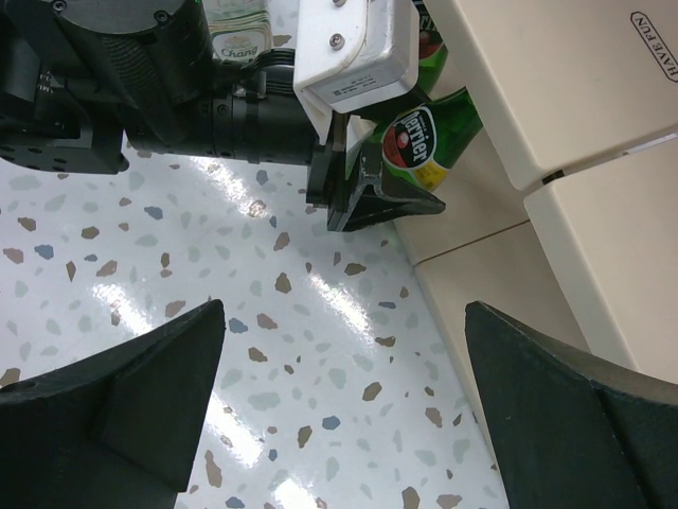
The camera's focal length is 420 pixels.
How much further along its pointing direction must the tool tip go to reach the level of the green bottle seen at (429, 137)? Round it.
about 14 centimetres

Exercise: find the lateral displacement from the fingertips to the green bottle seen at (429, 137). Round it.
right by 5 centimetres

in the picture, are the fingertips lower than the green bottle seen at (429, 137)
yes

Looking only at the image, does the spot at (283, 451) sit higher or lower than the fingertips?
lower

